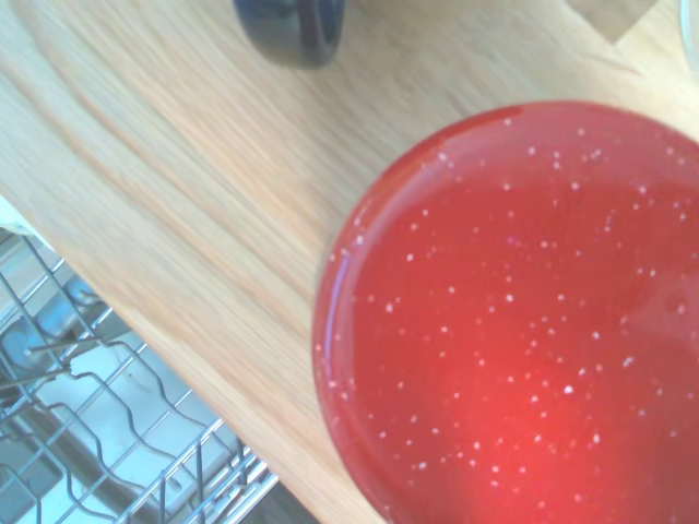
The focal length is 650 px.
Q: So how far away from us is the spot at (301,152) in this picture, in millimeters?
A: 192 mm.
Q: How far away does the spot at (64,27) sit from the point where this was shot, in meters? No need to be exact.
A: 0.19 m.
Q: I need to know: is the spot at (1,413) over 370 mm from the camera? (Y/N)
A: Y.
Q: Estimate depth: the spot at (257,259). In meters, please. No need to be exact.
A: 0.19 m.
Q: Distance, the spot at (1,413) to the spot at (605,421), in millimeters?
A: 439 mm.
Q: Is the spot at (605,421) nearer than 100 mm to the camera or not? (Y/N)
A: N.
